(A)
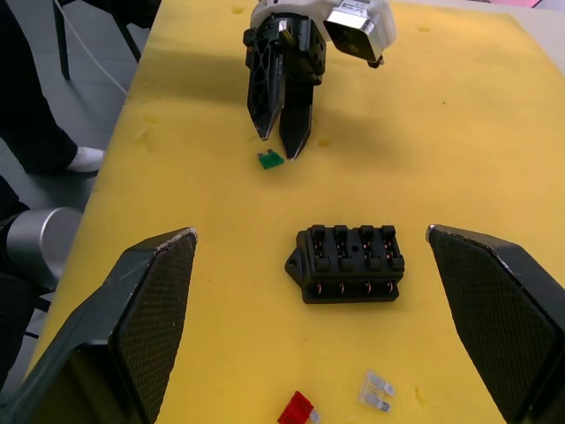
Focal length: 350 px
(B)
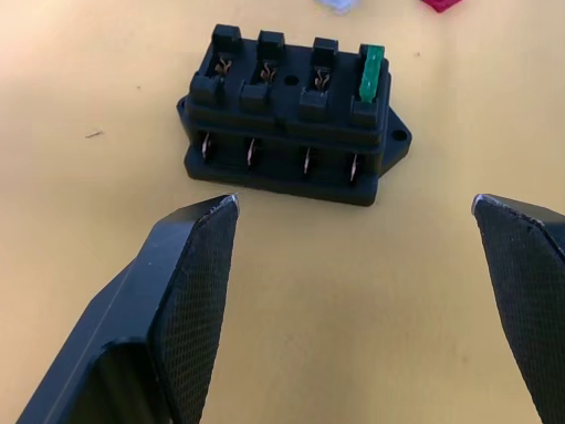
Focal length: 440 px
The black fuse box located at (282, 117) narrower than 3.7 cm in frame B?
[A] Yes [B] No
B

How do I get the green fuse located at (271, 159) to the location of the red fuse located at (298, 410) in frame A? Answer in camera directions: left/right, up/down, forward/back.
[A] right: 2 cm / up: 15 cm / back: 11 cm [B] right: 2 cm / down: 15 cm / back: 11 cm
B

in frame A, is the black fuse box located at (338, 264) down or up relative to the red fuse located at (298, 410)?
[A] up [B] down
A

